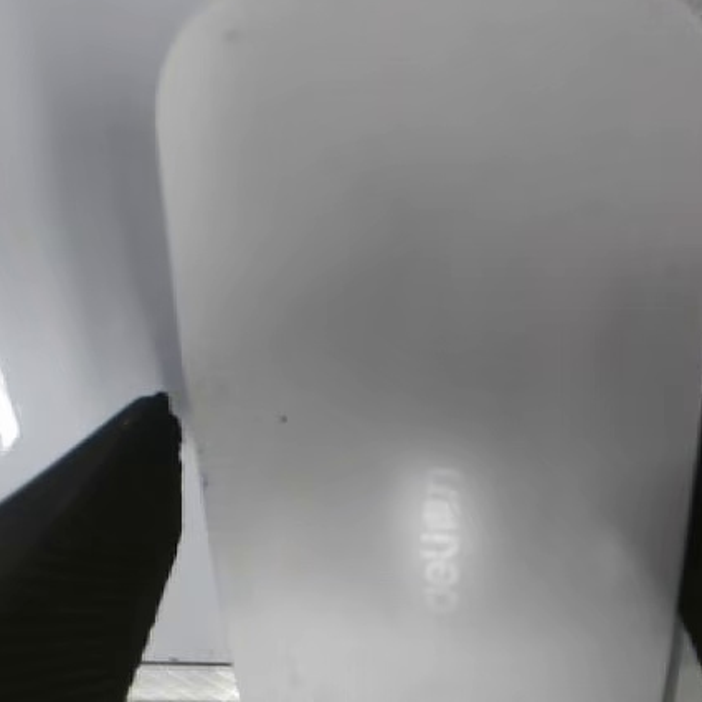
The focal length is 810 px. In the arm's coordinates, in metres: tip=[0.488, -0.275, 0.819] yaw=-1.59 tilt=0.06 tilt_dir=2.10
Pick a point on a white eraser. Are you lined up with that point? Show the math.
White eraser: pixel (438, 322)
Spot straight below the gripper: (415, 445)
Offset right in the image ≈ 0.003 m
Offset up in the image ≈ 0.029 m
Image right, in the arm's axes = (cos(yaw), sin(yaw)) = (cos(-1.59), sin(-1.59)) = (-0.019, -1.000)
Image up, in the arm's axes = (-sin(yaw), cos(yaw)) = (1.000, -0.019)
Move = offset right × image right + offset up × image up = 0.003 × (-0.019, -1.000) + 0.029 × (1.000, -0.019) = (0.029, -0.004) m
Target = tip + move = (0.488, -0.275) + (0.029, -0.004) = (0.517, -0.279) m
Distance to move = √(0.029² + (-0.004)²) = 0.029 m
Lined up (within 0.02 m)? 0.029 ≥ 0.02, so no
